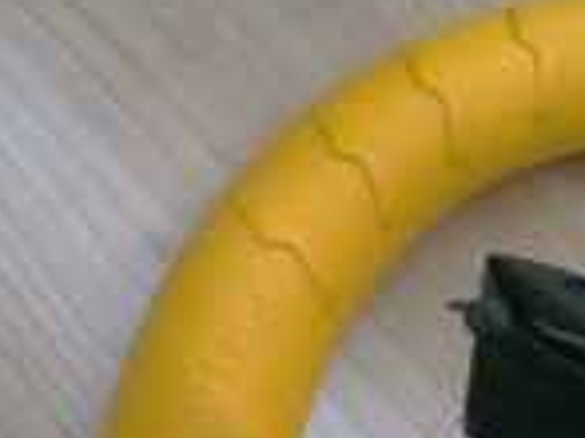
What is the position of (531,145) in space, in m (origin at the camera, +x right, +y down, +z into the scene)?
(0.053, -0.016, 0.212)

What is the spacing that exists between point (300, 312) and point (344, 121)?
1.78 inches

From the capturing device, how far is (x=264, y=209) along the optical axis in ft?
0.595

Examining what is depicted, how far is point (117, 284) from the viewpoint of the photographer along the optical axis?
0.211m

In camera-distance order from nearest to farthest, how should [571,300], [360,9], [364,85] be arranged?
[571,300] → [364,85] → [360,9]

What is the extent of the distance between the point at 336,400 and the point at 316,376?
0.101 ft

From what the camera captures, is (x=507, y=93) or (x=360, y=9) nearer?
(x=507, y=93)

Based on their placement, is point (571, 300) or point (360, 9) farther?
point (360, 9)

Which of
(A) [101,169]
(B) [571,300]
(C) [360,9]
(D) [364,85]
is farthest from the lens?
(C) [360,9]

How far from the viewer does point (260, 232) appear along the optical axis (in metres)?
0.178

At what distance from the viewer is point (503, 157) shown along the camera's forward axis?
20.9 cm

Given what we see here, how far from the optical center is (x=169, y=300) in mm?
177

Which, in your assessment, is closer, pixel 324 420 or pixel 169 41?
pixel 324 420

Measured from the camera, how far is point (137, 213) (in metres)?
0.221

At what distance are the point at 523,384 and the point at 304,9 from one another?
0.185 m

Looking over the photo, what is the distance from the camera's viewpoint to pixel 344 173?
18.7 cm

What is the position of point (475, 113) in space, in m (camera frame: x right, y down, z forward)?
(0.039, -0.023, 0.201)

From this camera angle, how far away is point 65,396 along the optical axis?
0.645 ft

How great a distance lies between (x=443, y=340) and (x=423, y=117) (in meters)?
0.056

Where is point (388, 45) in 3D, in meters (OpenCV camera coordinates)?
(0.025, -0.049, 0.257)

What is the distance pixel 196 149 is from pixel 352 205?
0.062 metres

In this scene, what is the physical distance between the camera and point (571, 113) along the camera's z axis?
0.695 ft

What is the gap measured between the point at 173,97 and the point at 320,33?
0.156 feet
